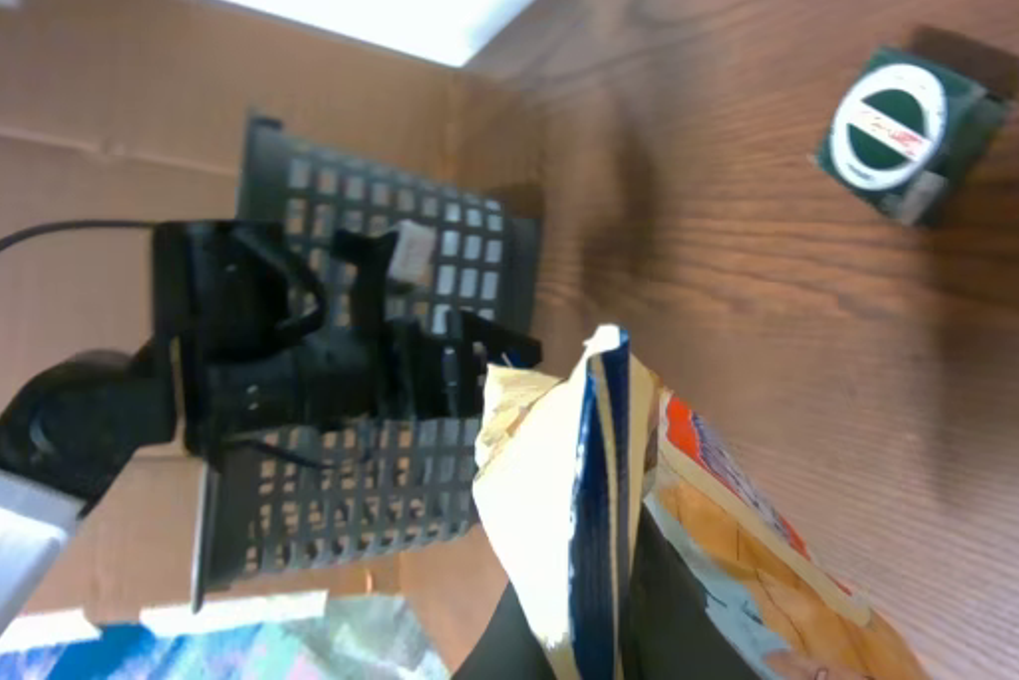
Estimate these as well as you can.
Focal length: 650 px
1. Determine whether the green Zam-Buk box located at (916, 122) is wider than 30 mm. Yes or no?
yes
